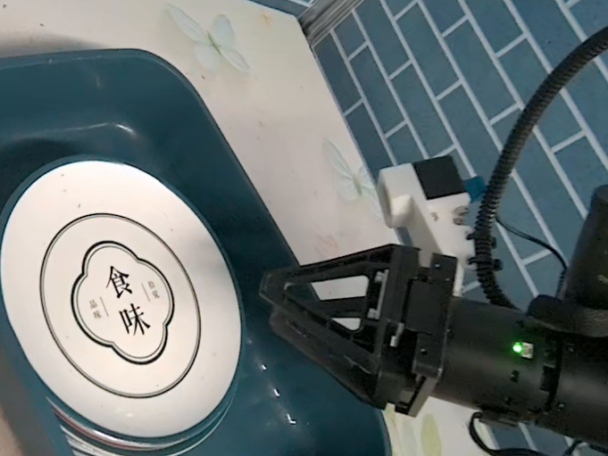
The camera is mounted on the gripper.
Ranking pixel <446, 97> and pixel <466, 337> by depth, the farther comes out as pixel <446, 97>.
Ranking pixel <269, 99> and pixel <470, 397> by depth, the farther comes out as pixel <269, 99>.
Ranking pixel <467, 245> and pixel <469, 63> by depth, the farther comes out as pixel <469, 63>.
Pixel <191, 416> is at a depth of 14 inches.
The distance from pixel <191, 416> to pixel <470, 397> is 6 inches.
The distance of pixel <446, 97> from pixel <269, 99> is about 10 inches.
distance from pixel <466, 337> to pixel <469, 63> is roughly 22 inches
